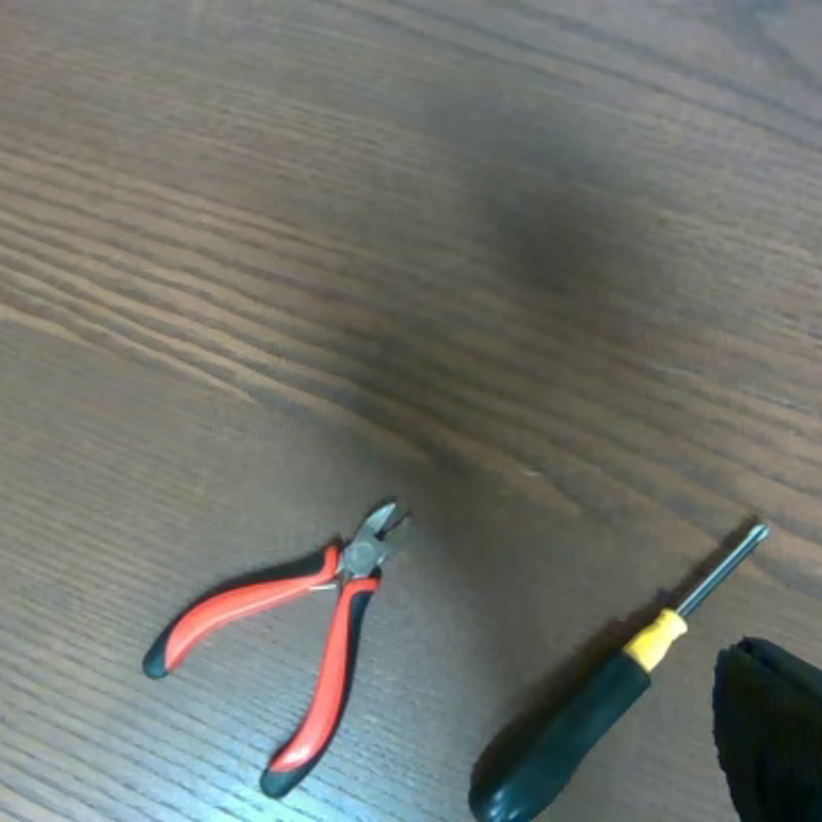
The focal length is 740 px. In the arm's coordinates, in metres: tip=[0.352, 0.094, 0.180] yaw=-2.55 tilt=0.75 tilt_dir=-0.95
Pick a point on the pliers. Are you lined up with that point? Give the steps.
Pliers: at (343, 567)
Where the gripper would land if lowered vertically: (367, 648)
Error right in the picture ≈ -0.009 m
Error up in the picture ≈ 0.029 m
Picture right, in the arm's axes = (cos(yaw), sin(yaw)) = (cos(-2.55), sin(-2.55)) = (-0.830, -0.558)
Picture up, in the arm's axes = (-sin(yaw), cos(yaw)) = (0.558, -0.830)
Move = error right · picture right + error up · picture up = -0.009 · (-0.830, -0.558) + 0.029 · (0.558, -0.830) = (0.024, -0.019) m
New position = tip + move = (0.352, 0.094) + (0.024, -0.019) = (0.376, 0.075) m
Distance to move = √(0.024² + (-0.019)²) = 0.031 m
Lined up (within 0.02 m)? 0.031 ≥ 0.02, so no
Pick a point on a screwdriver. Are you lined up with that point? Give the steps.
Screwdriver: at (526, 775)
Where the gripper would land if lowered vertically: (367, 648)
Error right in the picture ≈ 0.054 m
Error up in the picture ≈ -0.041 m
Picture right, in the arm's axes = (cos(yaw), sin(yaw)) = (cos(-2.55), sin(-2.55)) = (-0.830, -0.558)
Picture up, in the arm's axes = (-sin(yaw), cos(yaw)) = (0.558, -0.830)
Move = error right · picture right + error up · picture up = 0.054 · (-0.830, -0.558) + (-0.041) · (0.558, -0.830) = (-0.068, 0.004) m
New position = tip + move = (0.352, 0.094) + (-0.068, 0.004) = (0.284, 0.098) m
Distance to move = √((-0.068)² + 0.004²) = 0.068 m
Lined up (within 0.02 m)? 0.068 ≥ 0.02, so no
